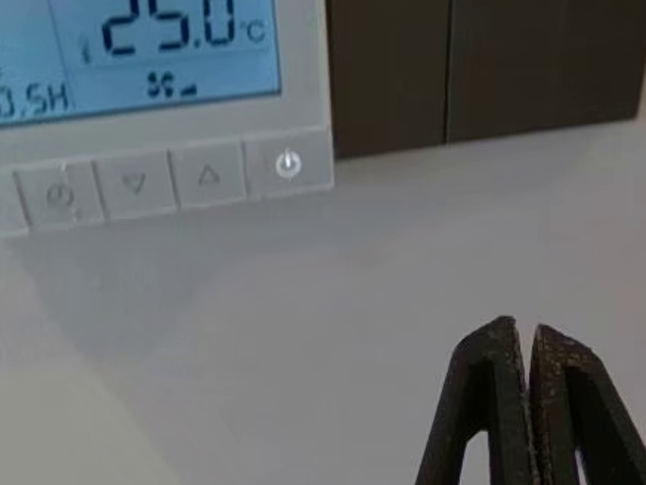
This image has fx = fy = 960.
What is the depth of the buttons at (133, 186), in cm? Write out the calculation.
True span ~ 1.5 cm
Endpoints: (101, 192), (171, 181)
Span in pixels = sqrt((171 - 101)**2 + (192 - 181)**2) = 71 px
Depth = focal length * true span / span in pixels = 960 * 1.5 / 71 = 20.3 cm
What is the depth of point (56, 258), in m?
0.23
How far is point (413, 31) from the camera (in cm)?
20.9
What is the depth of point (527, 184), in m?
0.26
